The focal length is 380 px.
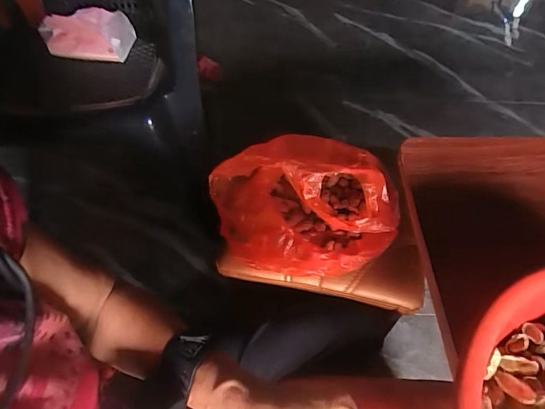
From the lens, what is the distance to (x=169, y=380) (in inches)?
12.67

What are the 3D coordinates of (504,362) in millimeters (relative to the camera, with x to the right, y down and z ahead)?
(210, 144, 325)

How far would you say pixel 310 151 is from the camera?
511 millimetres

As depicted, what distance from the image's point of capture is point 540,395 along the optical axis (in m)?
0.29

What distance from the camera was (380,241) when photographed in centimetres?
46.6

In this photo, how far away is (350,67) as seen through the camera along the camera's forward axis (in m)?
1.30

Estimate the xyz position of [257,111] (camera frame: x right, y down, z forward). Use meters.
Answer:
(-0.051, -0.322, 1.304)

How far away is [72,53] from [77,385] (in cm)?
70.3

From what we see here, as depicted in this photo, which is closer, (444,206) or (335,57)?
(444,206)

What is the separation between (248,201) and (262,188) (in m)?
0.04

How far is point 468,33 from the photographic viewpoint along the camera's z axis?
1.35 meters

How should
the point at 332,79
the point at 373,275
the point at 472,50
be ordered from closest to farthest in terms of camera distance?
the point at 373,275 < the point at 332,79 < the point at 472,50

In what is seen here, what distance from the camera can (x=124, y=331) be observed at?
348 mm

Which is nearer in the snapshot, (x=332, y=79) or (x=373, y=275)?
(x=373, y=275)

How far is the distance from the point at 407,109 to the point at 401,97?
4.7cm

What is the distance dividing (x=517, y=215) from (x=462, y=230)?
83 millimetres

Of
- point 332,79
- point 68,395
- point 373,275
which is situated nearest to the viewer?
point 68,395

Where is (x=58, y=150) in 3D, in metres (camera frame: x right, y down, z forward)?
(-0.588, -0.149, 1.089)

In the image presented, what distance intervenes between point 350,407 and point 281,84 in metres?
1.11

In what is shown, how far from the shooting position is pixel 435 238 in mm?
475

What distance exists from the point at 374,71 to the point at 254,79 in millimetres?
417

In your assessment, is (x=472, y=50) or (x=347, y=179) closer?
(x=347, y=179)

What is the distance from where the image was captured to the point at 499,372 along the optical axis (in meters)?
0.32
